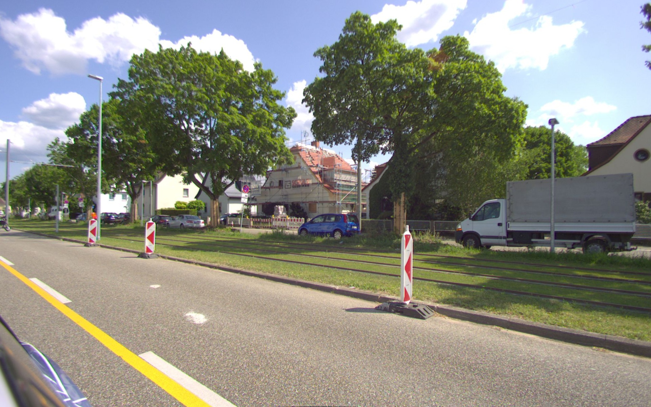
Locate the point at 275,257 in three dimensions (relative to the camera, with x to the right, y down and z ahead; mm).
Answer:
(-1563, 1885, 11850)

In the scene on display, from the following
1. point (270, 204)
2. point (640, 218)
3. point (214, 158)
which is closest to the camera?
point (640, 218)

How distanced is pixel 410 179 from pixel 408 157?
1.13m

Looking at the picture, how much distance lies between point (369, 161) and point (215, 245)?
9.52 metres

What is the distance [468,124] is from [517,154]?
2.74 m

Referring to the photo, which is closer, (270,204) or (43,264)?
(43,264)

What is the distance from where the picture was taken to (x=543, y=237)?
1363cm

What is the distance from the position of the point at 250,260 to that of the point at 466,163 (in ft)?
62.4

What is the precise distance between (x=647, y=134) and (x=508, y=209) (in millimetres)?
15255

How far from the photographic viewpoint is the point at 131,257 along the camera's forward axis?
37.9 ft

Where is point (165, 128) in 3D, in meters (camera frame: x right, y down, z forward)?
(-11.04, -5.11, 24.17)

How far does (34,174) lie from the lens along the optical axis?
63.6m

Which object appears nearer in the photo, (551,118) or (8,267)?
(8,267)

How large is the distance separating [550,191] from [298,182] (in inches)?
1134

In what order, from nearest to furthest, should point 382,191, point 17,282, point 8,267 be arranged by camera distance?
point 17,282 → point 8,267 → point 382,191

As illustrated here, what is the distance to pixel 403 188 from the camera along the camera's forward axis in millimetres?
16346

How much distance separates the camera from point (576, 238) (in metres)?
12.2

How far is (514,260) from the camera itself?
35.7 ft

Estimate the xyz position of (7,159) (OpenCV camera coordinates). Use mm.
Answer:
(-37159, -4897, 40229)

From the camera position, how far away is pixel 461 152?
14.2 meters

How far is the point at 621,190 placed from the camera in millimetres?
11110

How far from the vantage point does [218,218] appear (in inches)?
1083

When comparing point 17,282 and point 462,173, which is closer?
point 17,282
